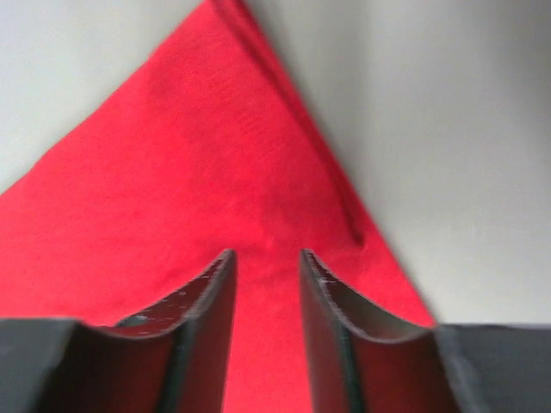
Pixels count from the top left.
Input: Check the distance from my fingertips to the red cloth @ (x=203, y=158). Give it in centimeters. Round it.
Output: approx. 6 cm
